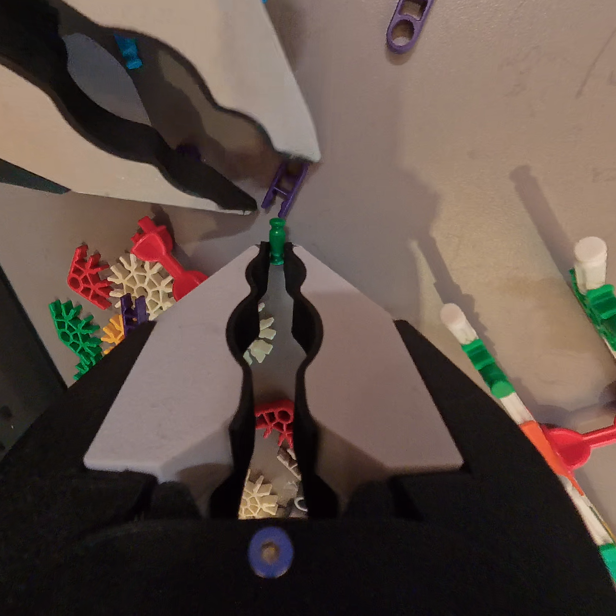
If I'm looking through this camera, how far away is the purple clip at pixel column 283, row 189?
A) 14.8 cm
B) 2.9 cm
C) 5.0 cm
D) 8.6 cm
A
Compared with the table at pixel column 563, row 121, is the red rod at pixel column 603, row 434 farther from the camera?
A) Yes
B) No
A
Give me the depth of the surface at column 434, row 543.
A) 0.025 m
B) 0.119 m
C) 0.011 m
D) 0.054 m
D
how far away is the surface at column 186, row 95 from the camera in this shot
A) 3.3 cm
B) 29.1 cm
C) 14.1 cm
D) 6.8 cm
C
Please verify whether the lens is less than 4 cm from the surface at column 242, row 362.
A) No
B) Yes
A
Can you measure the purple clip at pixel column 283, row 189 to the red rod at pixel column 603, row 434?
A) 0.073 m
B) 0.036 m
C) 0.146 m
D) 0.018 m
C
